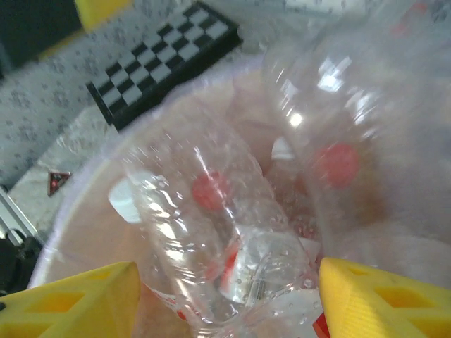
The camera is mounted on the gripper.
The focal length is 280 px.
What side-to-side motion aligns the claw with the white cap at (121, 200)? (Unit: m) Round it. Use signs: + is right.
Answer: -0.07
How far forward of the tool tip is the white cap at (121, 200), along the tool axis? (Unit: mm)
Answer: 77
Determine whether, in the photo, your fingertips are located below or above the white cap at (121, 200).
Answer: below
